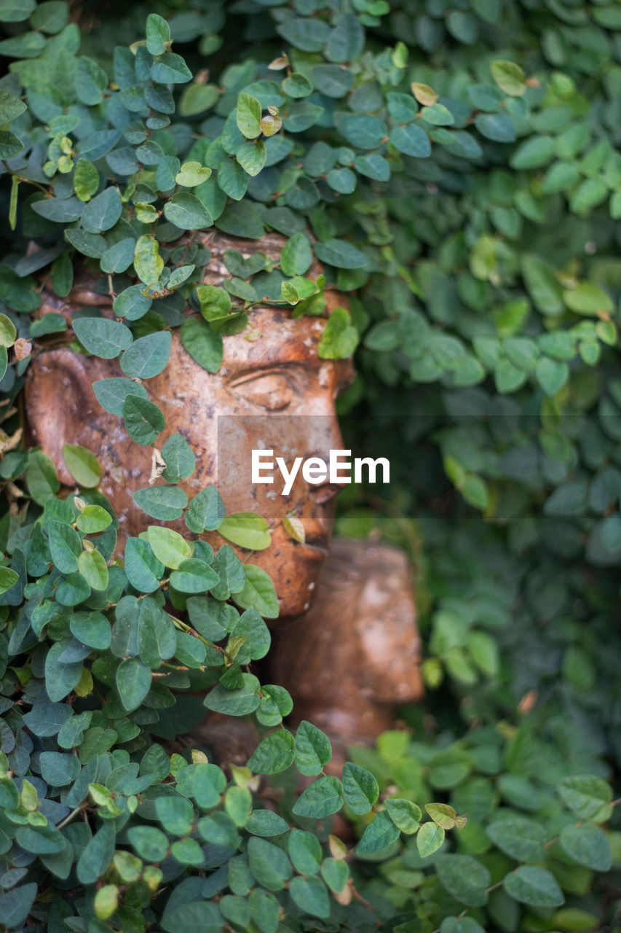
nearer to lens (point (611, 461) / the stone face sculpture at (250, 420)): stone face sculpture at (250, 420)
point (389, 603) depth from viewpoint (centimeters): 83.5
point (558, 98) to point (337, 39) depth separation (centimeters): 10.6
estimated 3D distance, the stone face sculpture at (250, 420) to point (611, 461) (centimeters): 32.1
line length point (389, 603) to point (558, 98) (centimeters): 36.7
